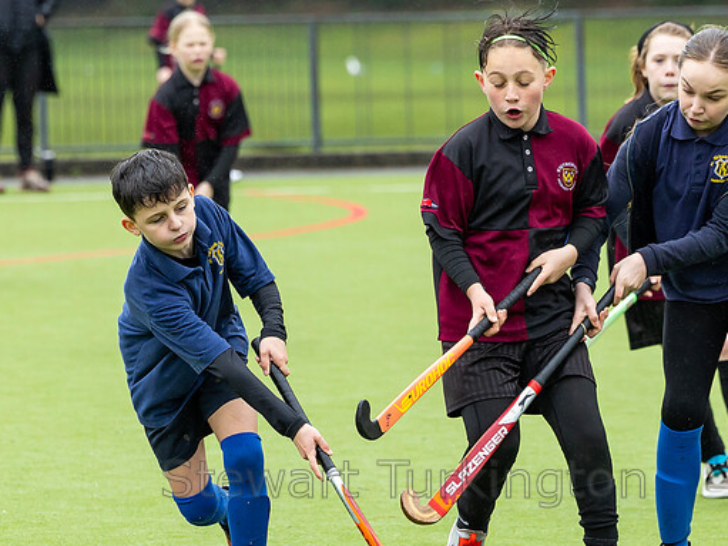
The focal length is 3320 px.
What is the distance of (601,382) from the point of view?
13.8 metres

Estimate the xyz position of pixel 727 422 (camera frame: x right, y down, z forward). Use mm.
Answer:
(1337, 550, 12204)

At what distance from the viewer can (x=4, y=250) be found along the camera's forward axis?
22.4m

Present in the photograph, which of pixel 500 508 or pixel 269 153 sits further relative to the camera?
pixel 269 153

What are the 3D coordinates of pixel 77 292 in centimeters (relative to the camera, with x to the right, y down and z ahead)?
(-162, 11, 1882)

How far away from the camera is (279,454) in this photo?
11.6 meters

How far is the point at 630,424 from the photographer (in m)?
12.3

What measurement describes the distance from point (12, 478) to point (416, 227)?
13528mm

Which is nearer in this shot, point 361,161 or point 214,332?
point 214,332

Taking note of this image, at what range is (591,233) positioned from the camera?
829cm

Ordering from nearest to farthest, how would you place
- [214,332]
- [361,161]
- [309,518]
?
[214,332]
[309,518]
[361,161]

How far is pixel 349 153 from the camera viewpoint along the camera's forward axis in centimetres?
3535

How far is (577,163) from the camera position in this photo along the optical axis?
827cm

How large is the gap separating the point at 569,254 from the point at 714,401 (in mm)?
4745

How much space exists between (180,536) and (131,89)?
28.4 m

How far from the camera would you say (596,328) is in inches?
326

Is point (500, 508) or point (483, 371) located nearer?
point (483, 371)

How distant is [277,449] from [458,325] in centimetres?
350

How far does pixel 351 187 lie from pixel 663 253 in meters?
23.1

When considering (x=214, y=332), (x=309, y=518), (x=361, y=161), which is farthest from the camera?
(x=361, y=161)

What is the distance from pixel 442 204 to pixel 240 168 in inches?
1038

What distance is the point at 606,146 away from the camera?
10048 millimetres

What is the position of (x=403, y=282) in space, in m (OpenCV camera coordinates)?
(0.23, 0.06, 19.38)
